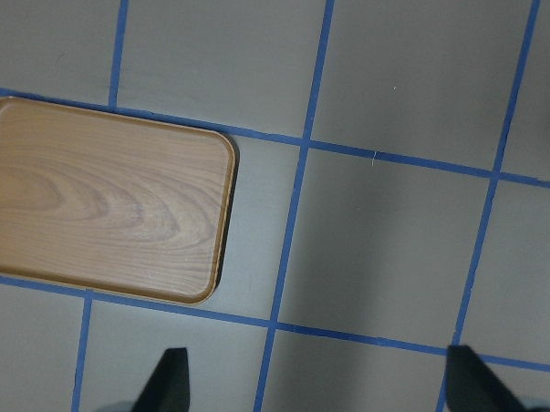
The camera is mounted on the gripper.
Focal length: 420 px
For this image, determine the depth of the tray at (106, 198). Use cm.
53.4 cm.
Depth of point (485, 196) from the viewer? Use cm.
52.8 cm.
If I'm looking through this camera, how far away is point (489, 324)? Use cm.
54.9 cm.
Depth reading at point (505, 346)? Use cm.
55.3 cm.
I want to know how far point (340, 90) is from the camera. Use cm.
51.5 cm.
